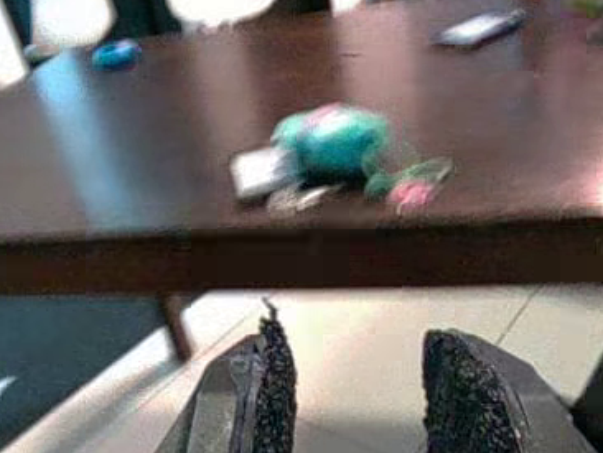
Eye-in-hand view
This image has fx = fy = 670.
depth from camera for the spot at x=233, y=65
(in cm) 89.9
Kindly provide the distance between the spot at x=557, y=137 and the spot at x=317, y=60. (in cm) 43.2
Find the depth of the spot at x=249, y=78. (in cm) 85.4
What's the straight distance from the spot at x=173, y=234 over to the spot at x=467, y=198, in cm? 21.8
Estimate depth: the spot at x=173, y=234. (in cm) 50.9
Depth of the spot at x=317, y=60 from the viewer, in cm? 85.7
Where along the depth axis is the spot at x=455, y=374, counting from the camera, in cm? 9.5
